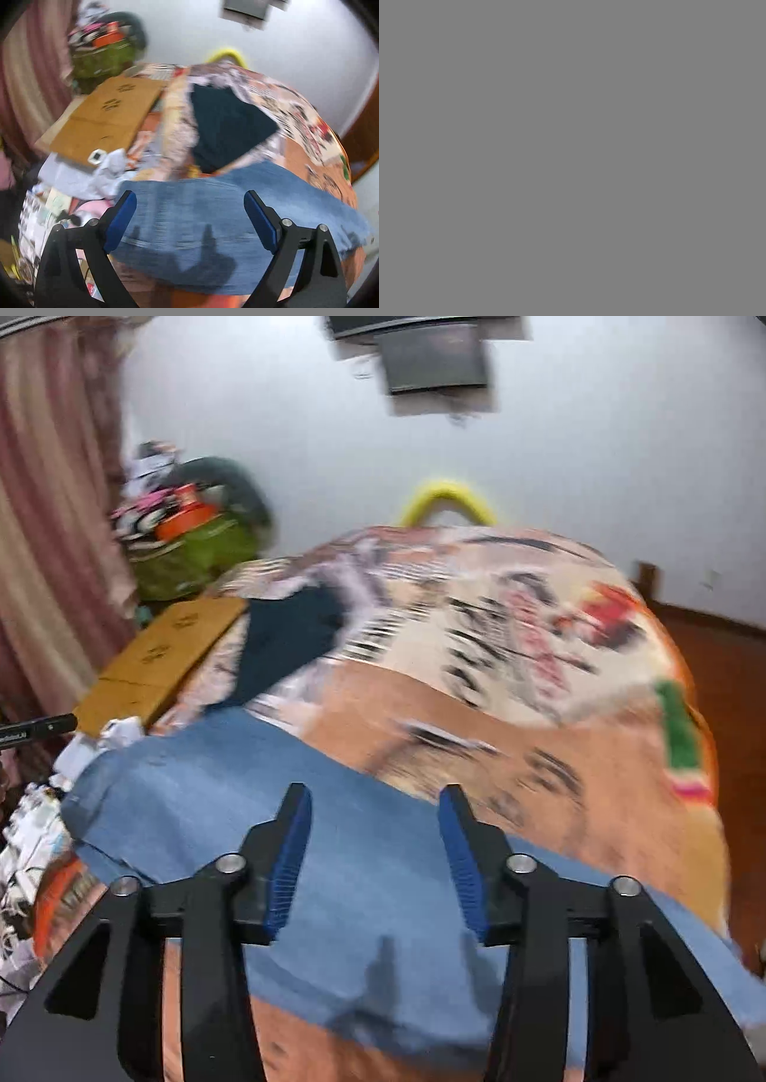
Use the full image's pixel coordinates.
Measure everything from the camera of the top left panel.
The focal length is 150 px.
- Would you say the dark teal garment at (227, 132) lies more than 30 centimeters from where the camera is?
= yes
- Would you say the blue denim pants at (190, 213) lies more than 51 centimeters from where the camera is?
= no
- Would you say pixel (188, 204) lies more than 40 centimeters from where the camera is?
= no
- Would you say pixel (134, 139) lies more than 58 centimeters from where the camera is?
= no
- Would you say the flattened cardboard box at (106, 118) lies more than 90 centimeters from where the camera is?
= no
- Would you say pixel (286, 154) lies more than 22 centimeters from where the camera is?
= yes
